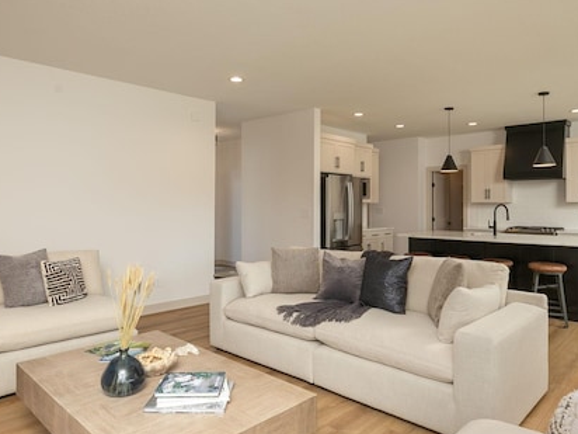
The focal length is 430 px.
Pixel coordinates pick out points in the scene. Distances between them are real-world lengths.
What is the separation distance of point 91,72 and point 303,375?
12.1 ft

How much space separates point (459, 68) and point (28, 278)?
432cm

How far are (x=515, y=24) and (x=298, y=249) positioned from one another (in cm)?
247

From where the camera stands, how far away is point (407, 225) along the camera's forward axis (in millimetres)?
8466

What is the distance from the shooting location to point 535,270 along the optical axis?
4418 mm

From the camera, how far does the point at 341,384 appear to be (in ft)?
9.11

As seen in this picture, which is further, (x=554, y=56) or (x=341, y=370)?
(x=554, y=56)

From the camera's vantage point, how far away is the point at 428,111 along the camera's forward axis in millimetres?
6143

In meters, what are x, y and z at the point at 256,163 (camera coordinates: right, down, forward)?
(-0.52, -0.84, 6.78)

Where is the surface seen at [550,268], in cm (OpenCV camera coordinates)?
(265, 53, 429)

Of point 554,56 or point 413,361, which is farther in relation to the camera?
point 554,56

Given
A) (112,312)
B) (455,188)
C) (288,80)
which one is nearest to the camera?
(112,312)

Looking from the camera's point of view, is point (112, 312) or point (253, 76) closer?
point (112, 312)

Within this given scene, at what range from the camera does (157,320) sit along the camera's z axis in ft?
15.2

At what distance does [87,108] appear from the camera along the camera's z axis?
4597mm

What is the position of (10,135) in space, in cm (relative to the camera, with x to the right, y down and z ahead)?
(-265, -77, 411)

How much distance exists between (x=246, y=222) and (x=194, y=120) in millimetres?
2005

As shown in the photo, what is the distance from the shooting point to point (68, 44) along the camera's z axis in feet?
12.1

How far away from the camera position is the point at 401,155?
28.3 feet

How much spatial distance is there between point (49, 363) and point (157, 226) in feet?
9.30

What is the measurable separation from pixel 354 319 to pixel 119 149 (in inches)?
133

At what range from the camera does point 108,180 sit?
188 inches

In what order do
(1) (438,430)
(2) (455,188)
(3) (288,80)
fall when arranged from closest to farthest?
1. (1) (438,430)
2. (3) (288,80)
3. (2) (455,188)
